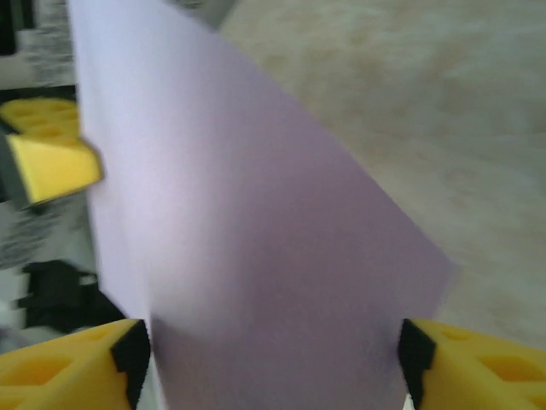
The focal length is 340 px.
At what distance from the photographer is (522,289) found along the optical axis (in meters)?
0.262

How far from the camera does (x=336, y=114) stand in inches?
17.08

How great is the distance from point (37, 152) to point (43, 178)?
13 mm

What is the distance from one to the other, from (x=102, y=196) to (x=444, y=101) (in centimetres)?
34.3

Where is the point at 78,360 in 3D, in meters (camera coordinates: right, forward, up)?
(-0.040, 0.068, -0.031)

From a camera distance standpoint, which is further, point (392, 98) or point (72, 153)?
point (392, 98)

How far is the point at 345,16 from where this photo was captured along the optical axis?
1.600ft

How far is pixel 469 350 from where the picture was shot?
71 mm

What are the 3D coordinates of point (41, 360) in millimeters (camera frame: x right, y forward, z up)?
(-49, 71, -32)

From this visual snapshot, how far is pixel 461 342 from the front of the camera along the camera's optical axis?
7.5cm

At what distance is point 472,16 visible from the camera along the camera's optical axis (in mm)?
369

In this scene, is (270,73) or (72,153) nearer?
(72,153)

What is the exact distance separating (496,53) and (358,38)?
17.8 cm

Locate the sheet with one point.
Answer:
[256, 239]

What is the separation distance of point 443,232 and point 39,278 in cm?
48.9

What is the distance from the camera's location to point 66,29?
582 millimetres

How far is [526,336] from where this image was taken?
25.1 centimetres

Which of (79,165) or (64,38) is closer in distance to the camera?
(79,165)
